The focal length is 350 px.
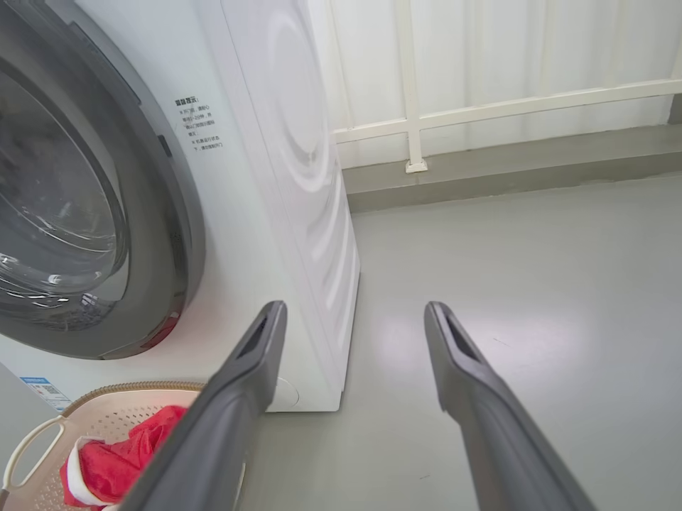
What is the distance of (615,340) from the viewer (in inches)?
24.06

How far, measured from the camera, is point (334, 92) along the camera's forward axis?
1.265 m

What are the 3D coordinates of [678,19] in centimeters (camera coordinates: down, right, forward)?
(-69.3, 98.3, 100.9)

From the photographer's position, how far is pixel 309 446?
55.6 cm

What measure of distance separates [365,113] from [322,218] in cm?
84.5

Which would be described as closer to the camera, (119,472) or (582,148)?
(119,472)

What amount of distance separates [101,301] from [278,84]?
1.178ft

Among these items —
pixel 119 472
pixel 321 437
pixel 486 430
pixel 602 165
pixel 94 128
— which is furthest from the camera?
pixel 602 165

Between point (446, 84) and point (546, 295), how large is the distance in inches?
32.79

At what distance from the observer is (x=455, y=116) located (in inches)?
47.70

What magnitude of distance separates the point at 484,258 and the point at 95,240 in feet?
2.692

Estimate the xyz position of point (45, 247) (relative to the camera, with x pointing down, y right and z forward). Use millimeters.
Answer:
(-12, -428, 502)

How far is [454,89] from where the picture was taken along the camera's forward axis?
1.237 m

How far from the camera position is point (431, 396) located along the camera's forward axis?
59.2 cm

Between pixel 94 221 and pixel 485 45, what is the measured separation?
1219 millimetres

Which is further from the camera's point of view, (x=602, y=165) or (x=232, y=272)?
(x=602, y=165)

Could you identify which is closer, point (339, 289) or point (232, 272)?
point (232, 272)

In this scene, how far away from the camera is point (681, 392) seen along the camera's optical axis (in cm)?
50.4

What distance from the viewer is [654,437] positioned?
0.459m

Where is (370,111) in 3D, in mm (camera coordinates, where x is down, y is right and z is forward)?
(-512, 103, 1297)

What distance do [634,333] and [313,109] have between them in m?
0.702

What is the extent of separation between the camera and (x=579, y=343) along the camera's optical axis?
624mm

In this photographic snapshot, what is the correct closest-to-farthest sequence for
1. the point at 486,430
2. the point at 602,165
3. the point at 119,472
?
the point at 486,430 < the point at 119,472 < the point at 602,165
